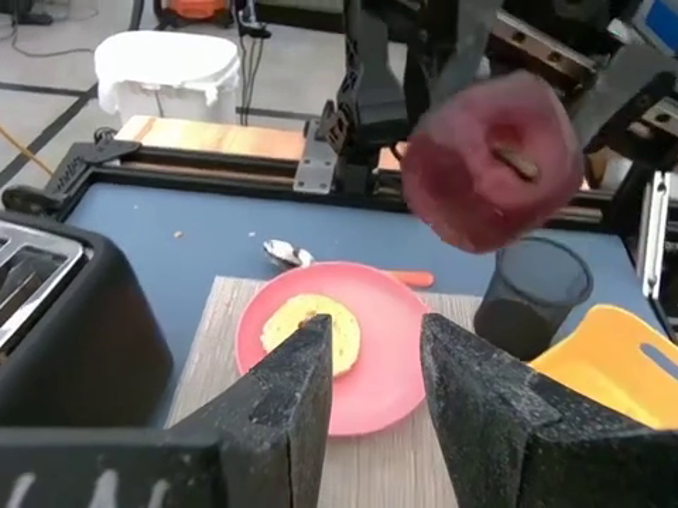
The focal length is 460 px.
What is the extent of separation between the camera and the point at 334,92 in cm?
254.9

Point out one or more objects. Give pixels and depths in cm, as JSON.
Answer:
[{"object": "spoon", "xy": [287, 254], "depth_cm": 53.6}, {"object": "plate", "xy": [373, 388], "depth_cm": 43.6}]

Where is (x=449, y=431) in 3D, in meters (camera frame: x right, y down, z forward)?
(0.022, 0.035, 0.089)

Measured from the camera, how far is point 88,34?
3033mm

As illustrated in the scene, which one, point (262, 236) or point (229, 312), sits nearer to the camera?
point (229, 312)

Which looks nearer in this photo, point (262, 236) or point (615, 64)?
point (615, 64)

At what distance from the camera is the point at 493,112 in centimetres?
14.8

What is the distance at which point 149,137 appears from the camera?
730mm

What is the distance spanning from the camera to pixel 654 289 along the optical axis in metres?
0.552

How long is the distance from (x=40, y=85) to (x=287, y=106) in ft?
4.580

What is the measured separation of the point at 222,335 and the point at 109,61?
4.398ft

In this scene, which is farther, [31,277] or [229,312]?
[229,312]

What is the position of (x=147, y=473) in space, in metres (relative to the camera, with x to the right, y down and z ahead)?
(-0.015, 0.017, 0.035)

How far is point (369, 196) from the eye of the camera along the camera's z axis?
63.2 cm

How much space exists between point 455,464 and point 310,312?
0.392 metres

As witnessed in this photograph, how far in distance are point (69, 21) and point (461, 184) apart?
3.903 m

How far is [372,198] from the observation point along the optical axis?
631 mm

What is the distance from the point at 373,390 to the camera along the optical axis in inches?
17.12
